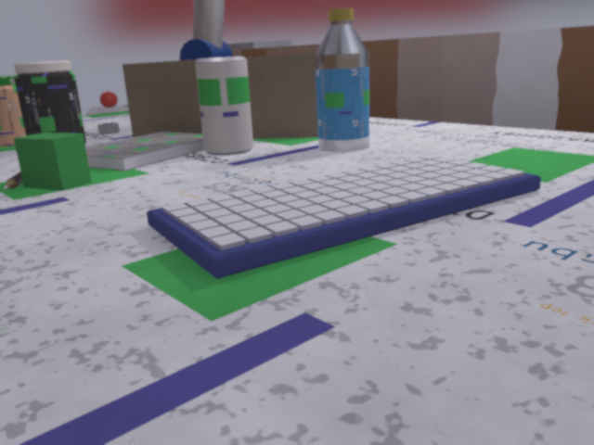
Query: How far is the keyboard at (329, 210) from me, looking through this camera, in cm? Leave out the unit.
Result: 37.2
Query: Taking 19 cm as the threshold, is the spot at pixel (74, 288) beyond it from the camera?
Result: yes
Query: Along the viewing direction, how far away is the jar at (48, 97), in cm? Leave out the unit.
Result: 76.3
Query: Would the can at (225, 105) be more than 50 cm from the camera in this shot?
Result: yes
Query: How far does the camera sit from the bottle at (342, 86), in cm? Leave out the unit.
Result: 64.9
Query: distance from camera to the spot at pixel (363, 74), in cm? Leave out the unit.
Result: 65.5
Query: I want to know how far the spot at pixel (454, 192) is from the camera. (in cm) Leave out the unit.
Result: 41.3
